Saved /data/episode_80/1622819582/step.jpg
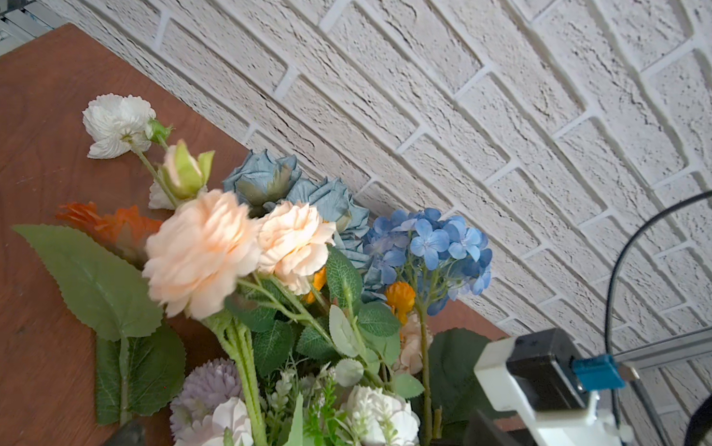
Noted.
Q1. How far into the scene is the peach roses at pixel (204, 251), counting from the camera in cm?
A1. approximately 15.4 centimeters

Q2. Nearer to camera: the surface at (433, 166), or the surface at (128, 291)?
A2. the surface at (128, 291)

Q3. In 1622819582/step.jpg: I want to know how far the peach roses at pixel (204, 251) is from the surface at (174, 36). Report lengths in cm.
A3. approximately 34.0 centimeters

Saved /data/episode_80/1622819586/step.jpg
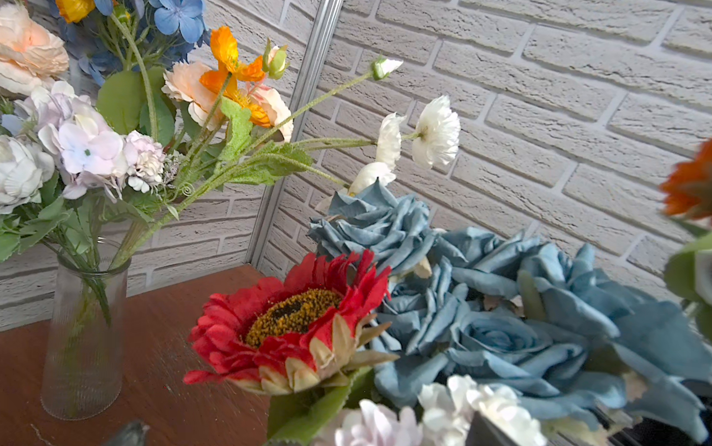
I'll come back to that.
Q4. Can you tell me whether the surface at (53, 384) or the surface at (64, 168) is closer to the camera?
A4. the surface at (64, 168)

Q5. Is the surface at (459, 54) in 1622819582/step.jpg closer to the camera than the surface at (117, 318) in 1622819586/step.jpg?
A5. no

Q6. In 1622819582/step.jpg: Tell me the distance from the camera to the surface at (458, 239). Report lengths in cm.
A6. approximately 39.0 centimeters

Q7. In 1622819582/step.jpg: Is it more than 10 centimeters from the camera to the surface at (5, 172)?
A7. yes

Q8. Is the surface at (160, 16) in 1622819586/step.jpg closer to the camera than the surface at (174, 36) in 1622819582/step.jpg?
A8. yes

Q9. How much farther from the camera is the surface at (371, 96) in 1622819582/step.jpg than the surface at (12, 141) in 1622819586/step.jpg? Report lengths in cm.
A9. 23.8 centimeters

